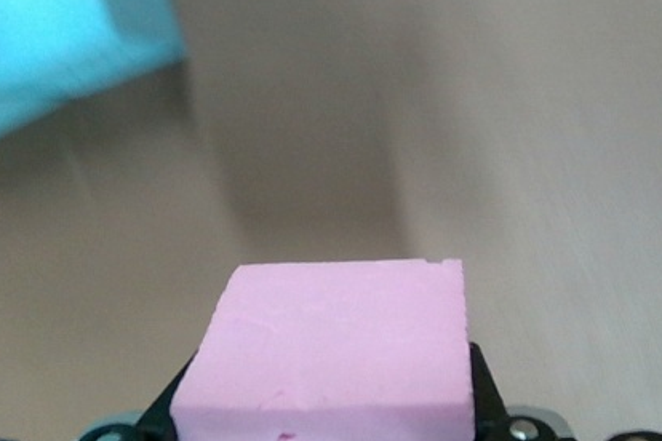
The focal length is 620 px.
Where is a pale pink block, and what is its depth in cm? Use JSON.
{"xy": [320, 409], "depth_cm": 11.7}
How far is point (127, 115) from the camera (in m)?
0.277
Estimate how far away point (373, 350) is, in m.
0.132
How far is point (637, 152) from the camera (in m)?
0.248
